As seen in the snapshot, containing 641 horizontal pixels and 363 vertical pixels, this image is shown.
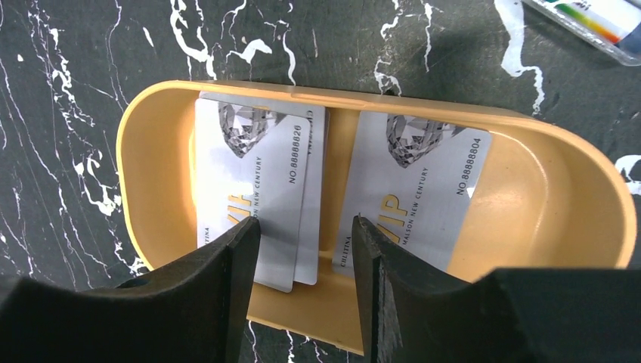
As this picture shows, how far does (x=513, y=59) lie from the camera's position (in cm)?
12.3

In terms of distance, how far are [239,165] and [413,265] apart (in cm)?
8.6

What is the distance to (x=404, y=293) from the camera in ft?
0.196

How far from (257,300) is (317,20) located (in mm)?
129

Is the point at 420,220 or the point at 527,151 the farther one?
the point at 420,220

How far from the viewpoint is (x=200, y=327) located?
72 mm

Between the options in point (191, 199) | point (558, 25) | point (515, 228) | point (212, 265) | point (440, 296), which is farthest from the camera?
point (191, 199)

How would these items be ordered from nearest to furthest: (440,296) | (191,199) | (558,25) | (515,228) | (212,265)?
(440,296), (212,265), (558,25), (515,228), (191,199)

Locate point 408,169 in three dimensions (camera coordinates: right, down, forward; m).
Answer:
(0.038, -0.007, 0.142)

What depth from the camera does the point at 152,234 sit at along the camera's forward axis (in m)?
0.160

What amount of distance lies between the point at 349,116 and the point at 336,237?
60 millimetres

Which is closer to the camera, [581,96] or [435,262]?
[581,96]

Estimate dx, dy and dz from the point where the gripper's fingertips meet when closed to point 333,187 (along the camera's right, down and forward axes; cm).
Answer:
(1.4, -1.7, 0.6)

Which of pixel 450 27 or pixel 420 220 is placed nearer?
pixel 450 27

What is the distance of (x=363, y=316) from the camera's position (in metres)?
0.107

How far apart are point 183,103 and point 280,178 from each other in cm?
5.8

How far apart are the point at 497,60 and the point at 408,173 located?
5.5cm

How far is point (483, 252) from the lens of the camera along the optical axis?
14.4 cm

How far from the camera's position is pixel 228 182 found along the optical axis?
14.5 centimetres

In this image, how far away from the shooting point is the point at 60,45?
18.8 centimetres

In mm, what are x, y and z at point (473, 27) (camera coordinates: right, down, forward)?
(58, -60, 124)

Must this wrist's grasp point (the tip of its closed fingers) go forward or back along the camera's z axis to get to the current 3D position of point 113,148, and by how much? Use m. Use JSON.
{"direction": "forward", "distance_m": 0.052}

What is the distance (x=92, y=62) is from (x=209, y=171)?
0.362ft

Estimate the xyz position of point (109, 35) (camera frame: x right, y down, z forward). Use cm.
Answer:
(-11.5, -8.1, 17.6)

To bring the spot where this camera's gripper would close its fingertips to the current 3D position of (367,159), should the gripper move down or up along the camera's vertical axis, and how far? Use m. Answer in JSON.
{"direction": "up", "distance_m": 0.029}

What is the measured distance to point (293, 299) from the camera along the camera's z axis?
0.156 meters

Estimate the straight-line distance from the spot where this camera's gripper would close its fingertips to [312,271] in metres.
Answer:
0.022
